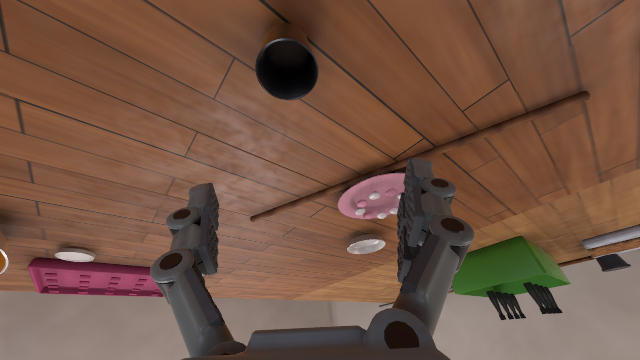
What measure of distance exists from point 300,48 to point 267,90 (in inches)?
2.24

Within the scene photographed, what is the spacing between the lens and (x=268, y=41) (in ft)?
0.608

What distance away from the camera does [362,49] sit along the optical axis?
0.791ft

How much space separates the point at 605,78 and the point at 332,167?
0.390 metres

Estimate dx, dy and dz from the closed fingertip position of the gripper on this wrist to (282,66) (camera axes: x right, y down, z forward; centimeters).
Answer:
(-3.3, -12.7, 9.2)

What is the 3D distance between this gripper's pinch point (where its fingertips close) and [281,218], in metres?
0.393

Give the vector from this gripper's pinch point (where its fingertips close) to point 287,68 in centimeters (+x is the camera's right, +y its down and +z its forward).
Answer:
(-2.8, -12.6, 9.5)

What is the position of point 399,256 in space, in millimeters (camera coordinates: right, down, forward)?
(42, 40, 118)

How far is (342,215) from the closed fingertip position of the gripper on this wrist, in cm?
40.6

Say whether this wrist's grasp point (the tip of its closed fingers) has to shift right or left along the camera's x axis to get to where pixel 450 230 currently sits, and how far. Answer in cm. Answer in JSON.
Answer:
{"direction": "right", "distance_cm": 5.3}

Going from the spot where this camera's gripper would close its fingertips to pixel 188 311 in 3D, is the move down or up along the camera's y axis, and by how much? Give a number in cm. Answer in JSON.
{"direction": "down", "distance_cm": 3.6}

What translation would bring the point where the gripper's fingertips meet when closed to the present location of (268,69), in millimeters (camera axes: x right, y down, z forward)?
(-45, -119, 82)

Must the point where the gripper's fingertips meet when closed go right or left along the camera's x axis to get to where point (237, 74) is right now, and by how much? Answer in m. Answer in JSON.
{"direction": "left", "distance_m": 0.085}

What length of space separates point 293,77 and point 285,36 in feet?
0.184

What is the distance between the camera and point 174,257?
89 millimetres

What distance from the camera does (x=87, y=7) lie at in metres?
0.191

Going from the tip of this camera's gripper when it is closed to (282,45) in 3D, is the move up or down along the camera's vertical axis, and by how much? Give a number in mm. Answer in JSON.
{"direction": "up", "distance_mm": 140}

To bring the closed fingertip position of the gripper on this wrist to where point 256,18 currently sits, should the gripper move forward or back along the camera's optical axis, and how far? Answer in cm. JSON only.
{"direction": "forward", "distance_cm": 6.4}

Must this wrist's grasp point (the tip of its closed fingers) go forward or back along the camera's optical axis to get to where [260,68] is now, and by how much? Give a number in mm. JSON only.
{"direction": "forward", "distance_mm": 62}

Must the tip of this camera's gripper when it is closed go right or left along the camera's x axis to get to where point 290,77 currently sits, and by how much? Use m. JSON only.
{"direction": "left", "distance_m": 0.025}
